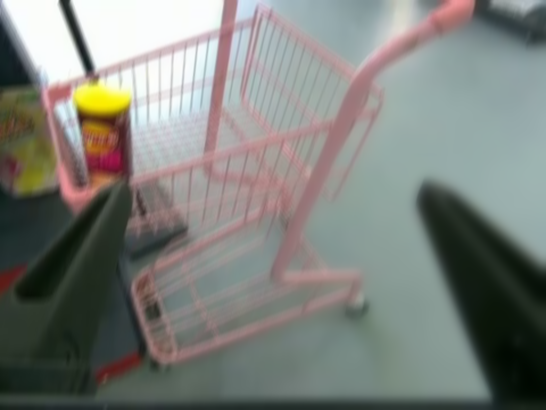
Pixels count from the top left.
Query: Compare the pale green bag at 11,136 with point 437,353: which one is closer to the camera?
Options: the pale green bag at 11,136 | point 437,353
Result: the pale green bag at 11,136
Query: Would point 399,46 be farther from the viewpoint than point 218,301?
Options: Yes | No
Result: No
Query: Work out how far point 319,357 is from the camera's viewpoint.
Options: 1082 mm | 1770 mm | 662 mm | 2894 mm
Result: 1082 mm
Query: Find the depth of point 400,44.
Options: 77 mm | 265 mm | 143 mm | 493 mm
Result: 493 mm
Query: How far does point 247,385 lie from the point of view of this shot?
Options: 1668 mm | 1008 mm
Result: 1008 mm
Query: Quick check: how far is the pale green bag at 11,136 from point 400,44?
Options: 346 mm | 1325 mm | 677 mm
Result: 677 mm
